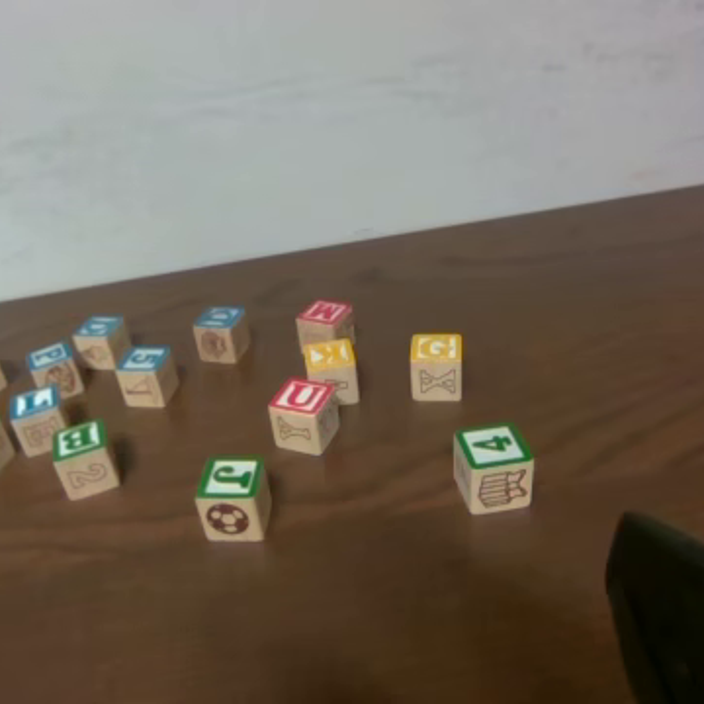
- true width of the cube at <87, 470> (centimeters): 3.1
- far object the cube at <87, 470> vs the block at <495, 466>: cube
